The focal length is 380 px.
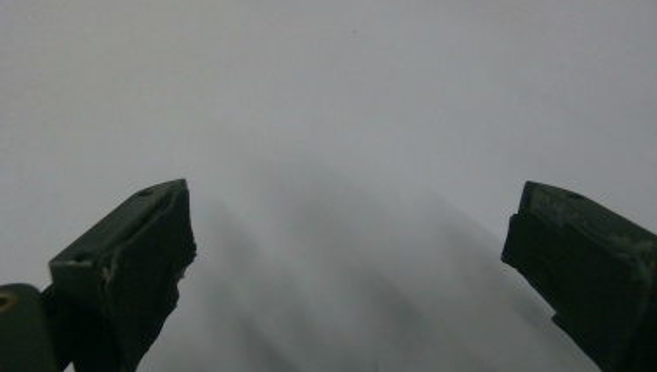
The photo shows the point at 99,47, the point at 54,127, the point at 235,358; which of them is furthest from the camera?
the point at 99,47

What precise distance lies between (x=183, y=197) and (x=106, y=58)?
142 mm

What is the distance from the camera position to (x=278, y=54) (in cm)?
19.4

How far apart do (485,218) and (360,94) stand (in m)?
0.080

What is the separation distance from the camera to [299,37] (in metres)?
0.203

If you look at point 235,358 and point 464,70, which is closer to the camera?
point 235,358

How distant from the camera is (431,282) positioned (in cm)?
13.1

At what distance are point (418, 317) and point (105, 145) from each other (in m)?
0.139

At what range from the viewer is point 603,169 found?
166 mm

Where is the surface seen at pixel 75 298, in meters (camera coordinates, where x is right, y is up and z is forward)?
(-0.041, -0.018, 0.059)

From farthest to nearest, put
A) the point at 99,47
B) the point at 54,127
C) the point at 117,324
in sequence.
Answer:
1. the point at 99,47
2. the point at 54,127
3. the point at 117,324

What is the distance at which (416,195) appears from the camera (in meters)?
0.151

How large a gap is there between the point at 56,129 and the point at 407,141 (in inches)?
5.97

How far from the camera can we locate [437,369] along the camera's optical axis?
0.116m

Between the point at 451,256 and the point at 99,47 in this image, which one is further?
the point at 99,47

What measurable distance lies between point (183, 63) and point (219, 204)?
0.087 metres

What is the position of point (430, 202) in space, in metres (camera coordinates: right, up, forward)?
(0.040, -0.006, 0.149)

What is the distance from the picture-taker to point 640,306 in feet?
0.207

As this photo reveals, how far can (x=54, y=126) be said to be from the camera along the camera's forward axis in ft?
0.515

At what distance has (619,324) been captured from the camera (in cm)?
6.7

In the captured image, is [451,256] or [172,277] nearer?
[172,277]

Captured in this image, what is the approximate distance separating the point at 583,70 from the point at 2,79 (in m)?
0.292

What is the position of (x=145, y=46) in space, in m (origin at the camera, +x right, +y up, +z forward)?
(-0.095, 0.073, 0.191)
